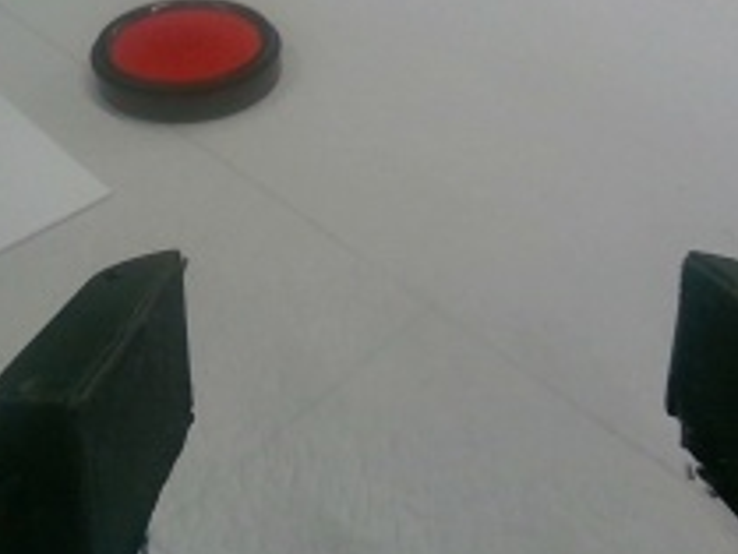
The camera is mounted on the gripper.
The camera is separated from the point at <457, 252> by 22 centimetres.
Looking at the point at <376, 375> and the point at <474, 75>, what sits nearer the lens is the point at <376, 375>.
The point at <411, 86> lies at roughly 29 centimetres from the camera.
